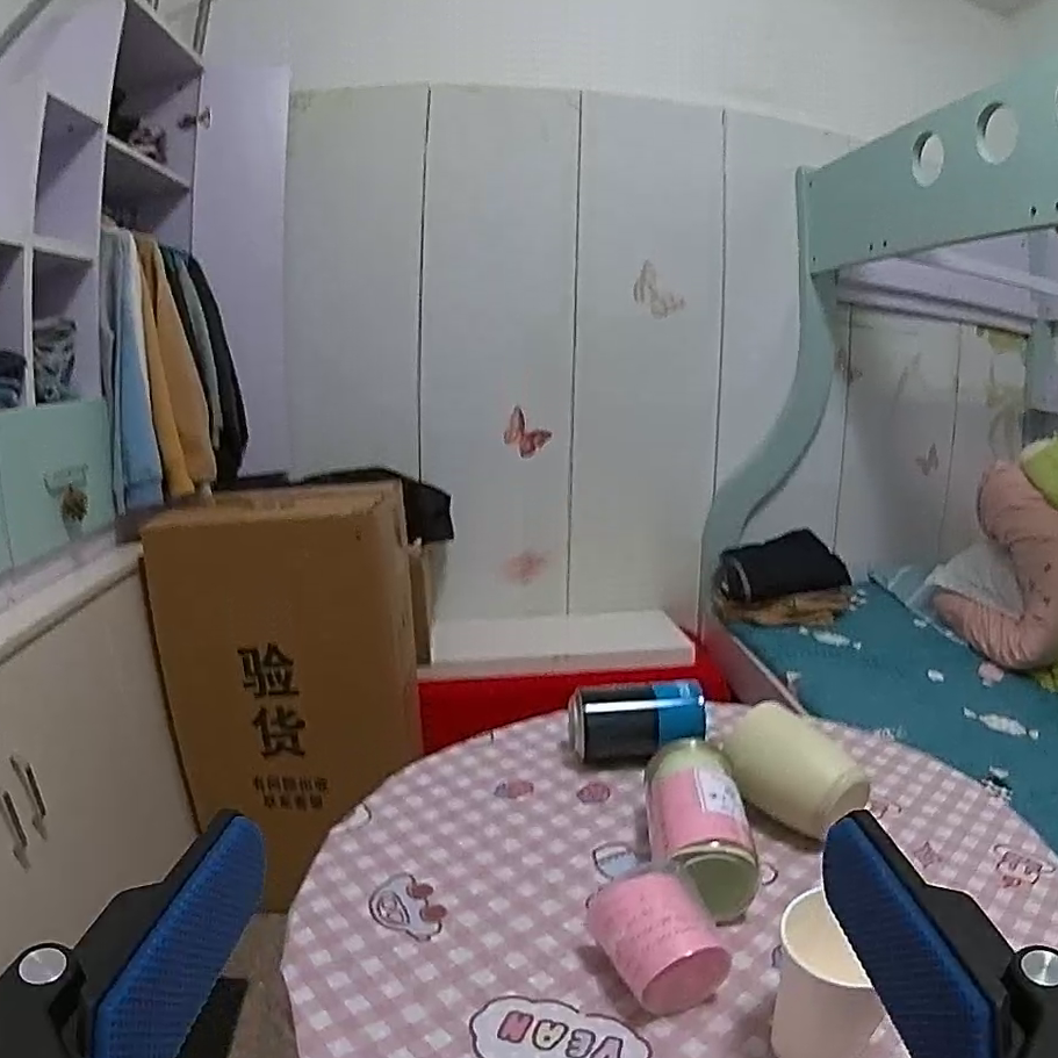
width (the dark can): 6 cm
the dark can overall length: 11 cm
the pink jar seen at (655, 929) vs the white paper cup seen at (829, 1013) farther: the pink jar
